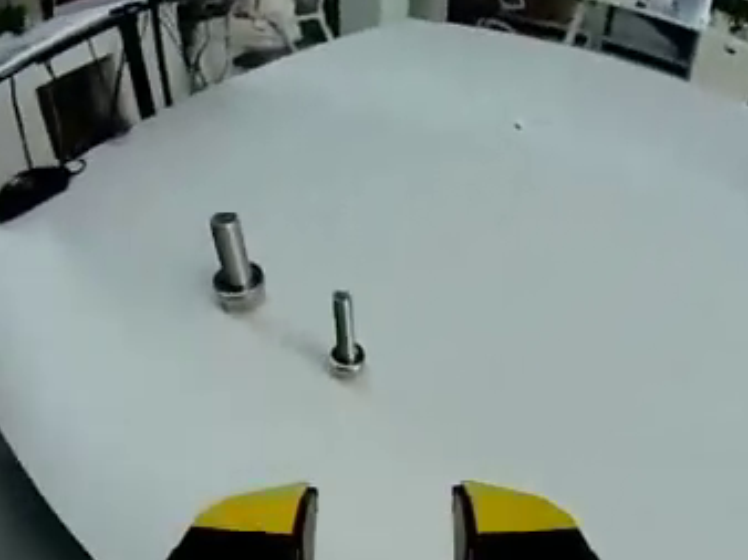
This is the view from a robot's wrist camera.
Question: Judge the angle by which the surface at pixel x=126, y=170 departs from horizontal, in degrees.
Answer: 0 degrees.

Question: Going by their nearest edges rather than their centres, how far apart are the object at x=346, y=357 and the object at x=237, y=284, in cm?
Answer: 7.5 cm.

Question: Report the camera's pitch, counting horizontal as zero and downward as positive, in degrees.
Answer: 42 degrees.

